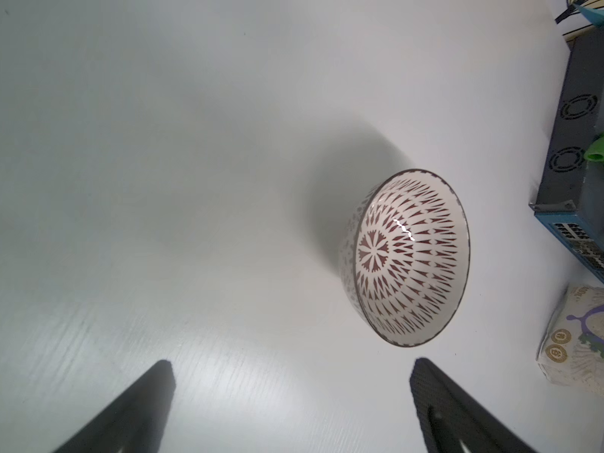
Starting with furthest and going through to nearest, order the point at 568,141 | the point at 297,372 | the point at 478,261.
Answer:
1. the point at 568,141
2. the point at 478,261
3. the point at 297,372

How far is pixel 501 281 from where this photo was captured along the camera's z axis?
0.343 metres

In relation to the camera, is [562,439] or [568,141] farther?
[562,439]

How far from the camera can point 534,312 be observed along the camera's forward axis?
39.1cm

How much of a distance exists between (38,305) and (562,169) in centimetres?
56.9

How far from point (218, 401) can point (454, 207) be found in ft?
0.716

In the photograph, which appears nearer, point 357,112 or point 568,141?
point 357,112

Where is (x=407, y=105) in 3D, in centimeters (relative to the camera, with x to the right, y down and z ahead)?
(10.2, -11.1, 25.2)

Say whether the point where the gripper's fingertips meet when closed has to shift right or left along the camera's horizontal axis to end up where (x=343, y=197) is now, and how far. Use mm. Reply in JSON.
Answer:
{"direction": "right", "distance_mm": 39}

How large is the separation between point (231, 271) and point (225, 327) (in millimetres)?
37

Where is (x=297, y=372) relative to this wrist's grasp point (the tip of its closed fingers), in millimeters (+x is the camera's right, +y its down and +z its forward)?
(0, 58, 105)

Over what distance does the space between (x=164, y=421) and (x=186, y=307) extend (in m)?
0.079

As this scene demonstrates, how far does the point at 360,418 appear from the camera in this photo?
23.2 centimetres

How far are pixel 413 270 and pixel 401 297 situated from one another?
0.026 meters

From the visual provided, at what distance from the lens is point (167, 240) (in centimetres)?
15.5

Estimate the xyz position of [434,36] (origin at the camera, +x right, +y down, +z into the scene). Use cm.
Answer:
(13.7, -18.5, 26.9)

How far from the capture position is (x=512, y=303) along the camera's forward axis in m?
0.358

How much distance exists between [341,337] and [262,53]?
0.720ft

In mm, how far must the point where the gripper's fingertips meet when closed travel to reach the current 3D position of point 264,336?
98

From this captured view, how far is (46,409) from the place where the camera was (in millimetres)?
129

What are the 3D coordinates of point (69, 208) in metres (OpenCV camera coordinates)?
(-0.126, -0.009, 0.132)

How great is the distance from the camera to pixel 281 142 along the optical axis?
190 mm

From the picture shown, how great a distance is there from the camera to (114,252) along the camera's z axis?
0.142 metres

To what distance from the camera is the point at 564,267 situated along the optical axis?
1.430ft

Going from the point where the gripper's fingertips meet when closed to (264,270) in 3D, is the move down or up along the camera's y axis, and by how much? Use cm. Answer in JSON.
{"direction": "up", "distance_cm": 1.9}

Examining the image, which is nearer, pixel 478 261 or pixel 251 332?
pixel 251 332

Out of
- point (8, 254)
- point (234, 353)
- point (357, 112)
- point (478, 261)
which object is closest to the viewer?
point (8, 254)
